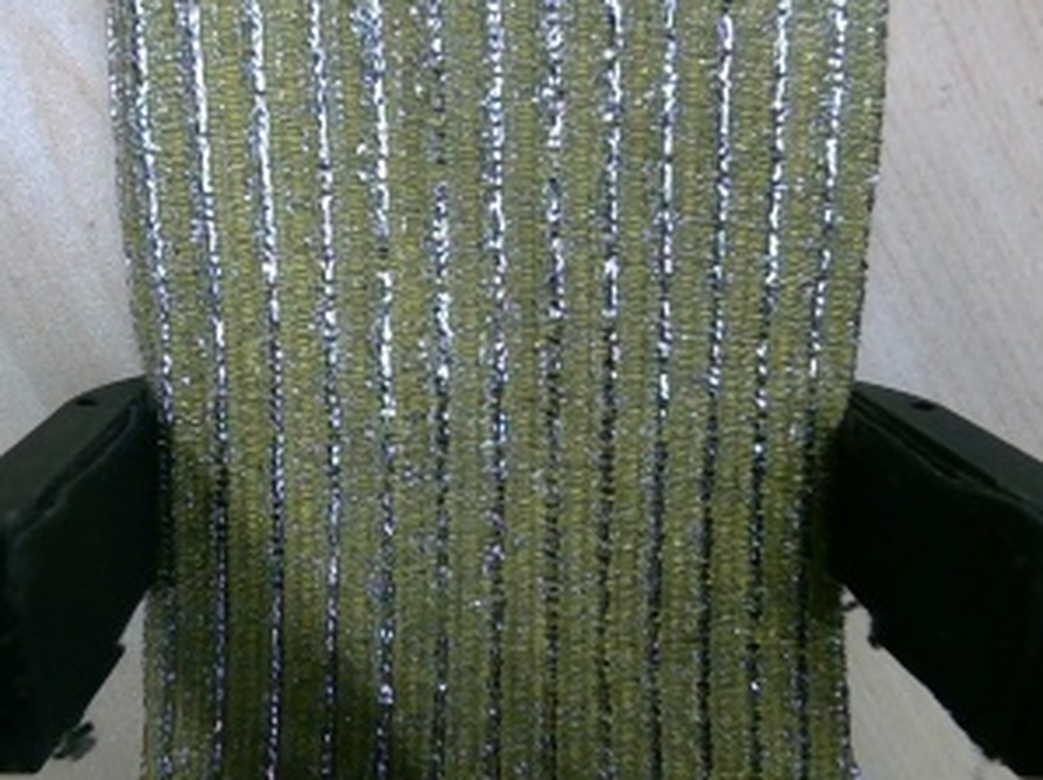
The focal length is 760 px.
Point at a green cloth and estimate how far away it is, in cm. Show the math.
Location: (495, 162)
Edge pixels: (152, 365), (852, 365)
Size in the image = 852 - 152 = 700 px
Physical size ~ 7.3 cm
Distance from the camera = focal length * physical size / size in the image = 760 * 7.3 / 700 = 7.9 cm
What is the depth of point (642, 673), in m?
0.082
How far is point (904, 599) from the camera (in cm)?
7.3
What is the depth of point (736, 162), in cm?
7.6
